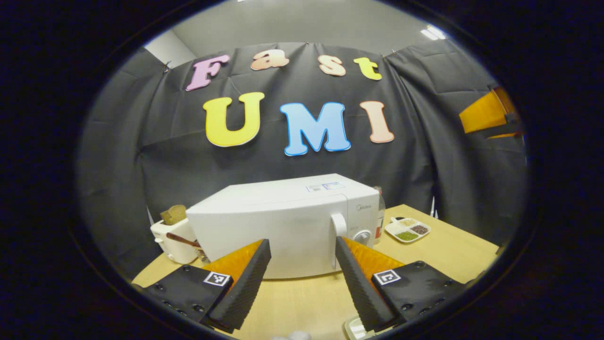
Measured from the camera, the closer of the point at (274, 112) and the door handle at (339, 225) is the door handle at (339, 225).
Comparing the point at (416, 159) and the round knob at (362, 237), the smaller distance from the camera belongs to the round knob at (362, 237).
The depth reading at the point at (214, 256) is 275 mm.
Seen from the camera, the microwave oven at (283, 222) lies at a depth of 278 mm.
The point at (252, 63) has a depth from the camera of 737 mm.
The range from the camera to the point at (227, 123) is 688 mm.
